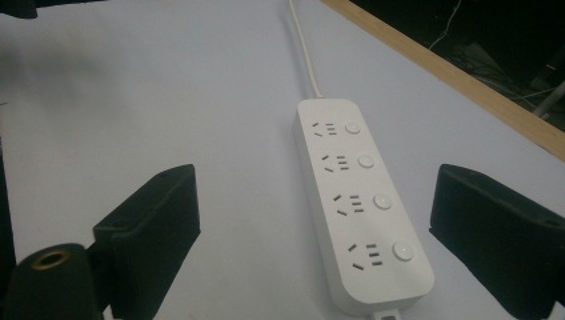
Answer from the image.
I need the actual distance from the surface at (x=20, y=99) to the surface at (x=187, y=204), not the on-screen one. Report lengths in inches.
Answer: approximately 13.1 inches
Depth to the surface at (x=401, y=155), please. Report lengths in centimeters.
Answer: approximately 31.3 centimeters
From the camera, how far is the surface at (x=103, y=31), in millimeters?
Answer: approximately 400 millimeters
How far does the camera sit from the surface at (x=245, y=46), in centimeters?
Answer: approximately 42.0 centimeters
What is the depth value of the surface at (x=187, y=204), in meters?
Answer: approximately 0.085 meters
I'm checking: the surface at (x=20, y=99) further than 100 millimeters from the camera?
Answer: yes
